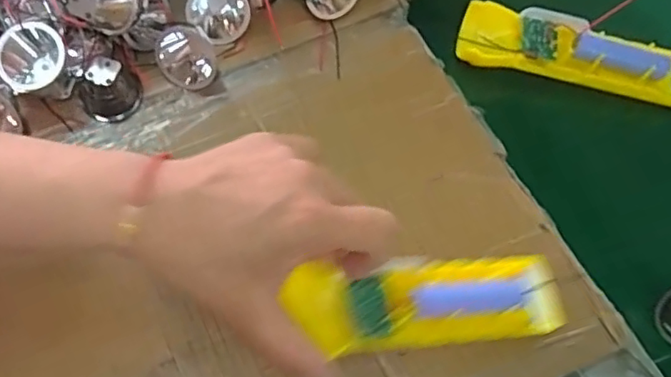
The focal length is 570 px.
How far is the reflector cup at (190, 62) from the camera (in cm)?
39.9
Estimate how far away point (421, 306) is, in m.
0.30
